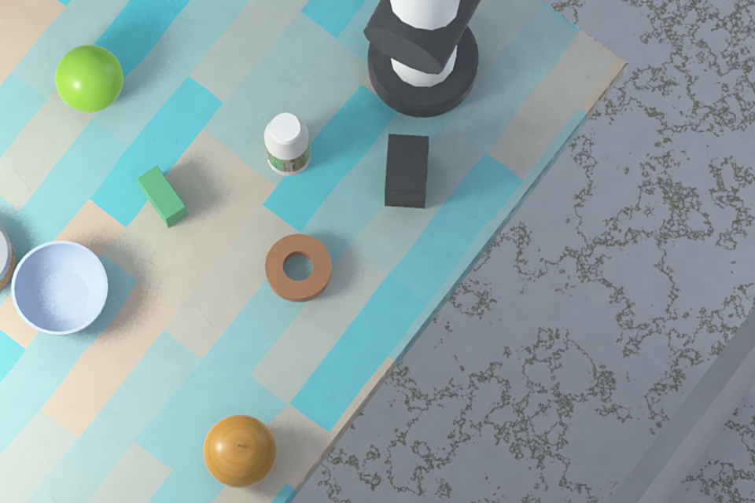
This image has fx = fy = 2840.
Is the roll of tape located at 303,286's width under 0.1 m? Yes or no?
yes
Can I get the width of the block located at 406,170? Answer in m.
Maybe 0.04 m.
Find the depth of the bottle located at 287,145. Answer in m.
2.90 m or so.
